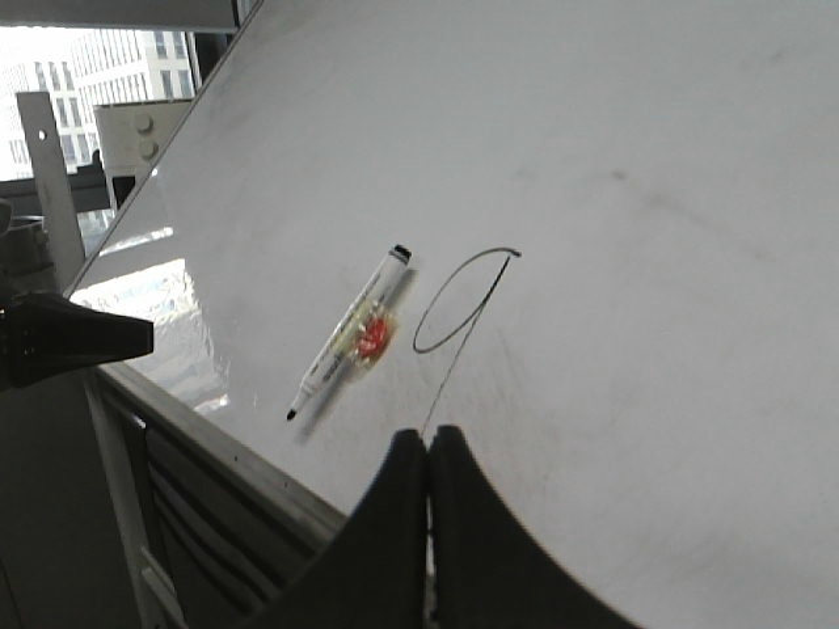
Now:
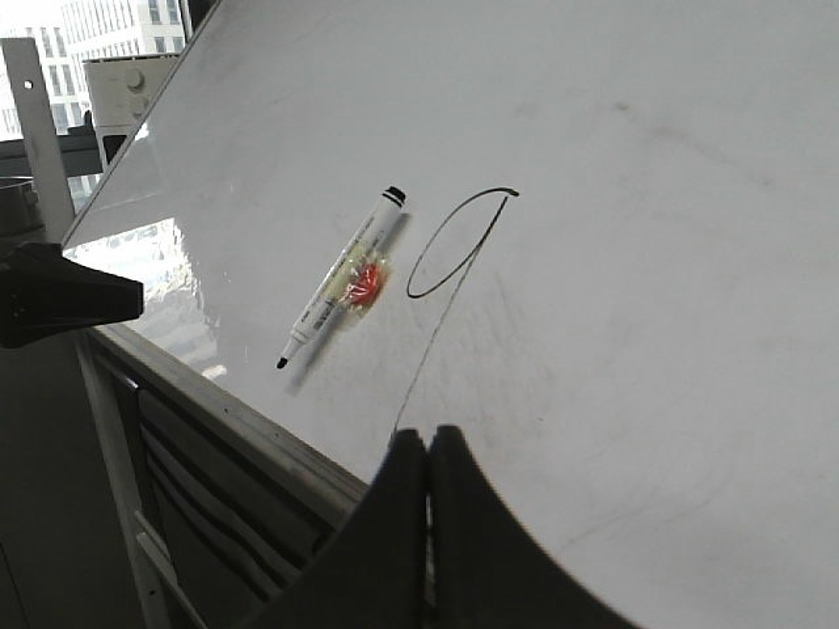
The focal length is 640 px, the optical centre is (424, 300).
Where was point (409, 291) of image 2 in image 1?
[415, 346]
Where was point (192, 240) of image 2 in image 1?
[201, 286]
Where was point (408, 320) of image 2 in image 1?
[414, 374]
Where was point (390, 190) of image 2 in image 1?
[396, 248]
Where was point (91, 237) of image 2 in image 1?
[101, 278]
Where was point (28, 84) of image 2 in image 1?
[41, 134]
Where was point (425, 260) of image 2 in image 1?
[431, 315]
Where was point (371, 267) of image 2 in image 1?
[378, 322]
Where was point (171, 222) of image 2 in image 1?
[181, 265]
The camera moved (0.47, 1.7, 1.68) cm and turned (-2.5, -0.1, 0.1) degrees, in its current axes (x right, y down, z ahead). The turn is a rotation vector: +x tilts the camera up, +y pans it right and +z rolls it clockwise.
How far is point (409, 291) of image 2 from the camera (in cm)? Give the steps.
Match in image 1: (415, 346)
Lens distortion: small
With the camera's turn undone = (415, 346) rotated by (2.5, 0.1, -0.1) degrees = (416, 318)
Disparity in y = 318 - 291 = 27 px
Pixels from centre = 318 - 300 = 18 px
Depth = (focal length * move down - pixels from centre * move ahead) / disparity = (640 * 1.7 - 18 * 1.68) / 27 = (1088 - 30.24) / 27 = 1057.76 / 27 = 39.2 cm
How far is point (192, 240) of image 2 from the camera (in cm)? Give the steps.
Match in image 1: (201, 286)
Lens distortion: small
With the camera's turn undone = (201, 286) rotated by (2.5, 0.1, -0.1) degrees = (202, 258)
Disparity in y = 258 - 240 = 18 px
Pixels from centre = 258 - 300 = -42 px
Depth = (focal length * move down - pixels from centre * move ahead) / disparity = (640 * 1.7 - (-42) * 1.68) / 18 = (1088 - (-70.56)) / 18 = 1158.56 / 18 = 64.4 cm
